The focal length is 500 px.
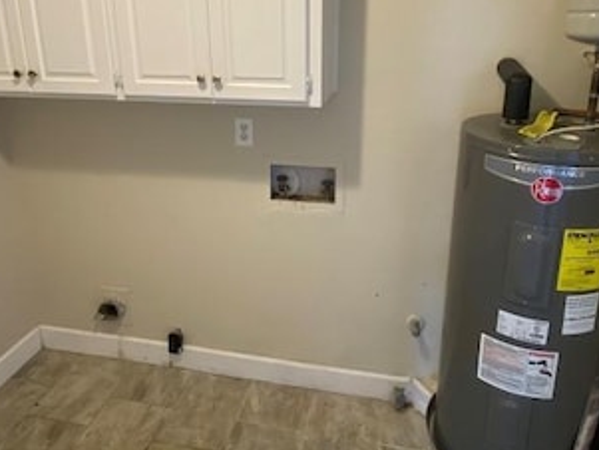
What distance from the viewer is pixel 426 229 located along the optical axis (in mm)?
1949

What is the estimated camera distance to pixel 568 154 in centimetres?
124

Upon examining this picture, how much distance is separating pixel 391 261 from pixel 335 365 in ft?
1.84

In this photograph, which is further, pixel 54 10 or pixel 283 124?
pixel 283 124

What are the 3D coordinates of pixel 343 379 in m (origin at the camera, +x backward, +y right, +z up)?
(-2.28, 0.19, -0.64)

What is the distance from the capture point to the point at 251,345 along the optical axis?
234 centimetres

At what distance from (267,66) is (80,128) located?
1.02 metres

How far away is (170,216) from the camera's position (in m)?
2.17

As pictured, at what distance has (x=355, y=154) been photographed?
1.89 meters

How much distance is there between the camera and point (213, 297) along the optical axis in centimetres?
229

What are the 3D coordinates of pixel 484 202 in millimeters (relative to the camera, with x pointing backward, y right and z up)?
(-1393, 513, 78)

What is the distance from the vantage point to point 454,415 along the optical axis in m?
1.74

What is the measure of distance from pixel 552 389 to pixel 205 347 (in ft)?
4.76

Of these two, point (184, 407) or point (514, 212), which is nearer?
point (514, 212)

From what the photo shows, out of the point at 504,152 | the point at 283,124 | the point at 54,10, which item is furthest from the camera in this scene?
the point at 283,124

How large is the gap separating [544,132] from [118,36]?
134 centimetres

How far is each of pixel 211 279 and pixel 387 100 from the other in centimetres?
110

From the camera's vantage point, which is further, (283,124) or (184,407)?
(184,407)

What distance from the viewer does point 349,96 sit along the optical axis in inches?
70.5

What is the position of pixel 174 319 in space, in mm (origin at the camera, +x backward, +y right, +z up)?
(-2379, -583, -409)

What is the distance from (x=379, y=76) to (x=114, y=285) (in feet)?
5.05

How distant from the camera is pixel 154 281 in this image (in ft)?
7.61

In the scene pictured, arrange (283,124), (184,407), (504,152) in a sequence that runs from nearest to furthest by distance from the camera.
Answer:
(504,152), (283,124), (184,407)
